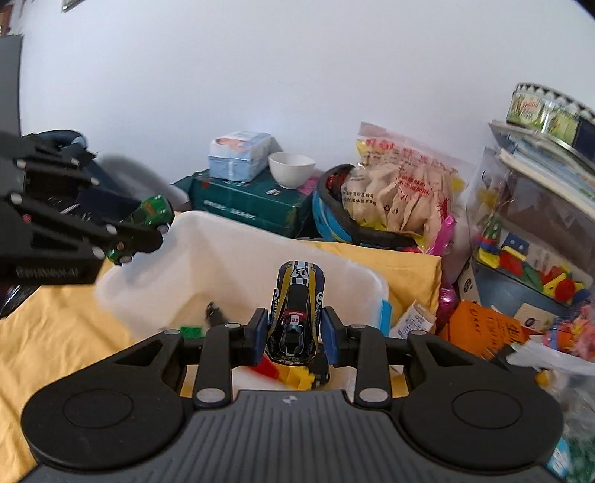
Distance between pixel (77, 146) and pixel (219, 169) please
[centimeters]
Approximately 43.2 centimeters
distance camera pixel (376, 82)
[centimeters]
Approximately 50.9 centimeters
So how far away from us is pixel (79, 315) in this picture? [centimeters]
Approximately 30.9 centimeters
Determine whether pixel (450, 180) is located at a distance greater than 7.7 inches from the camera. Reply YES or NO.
YES
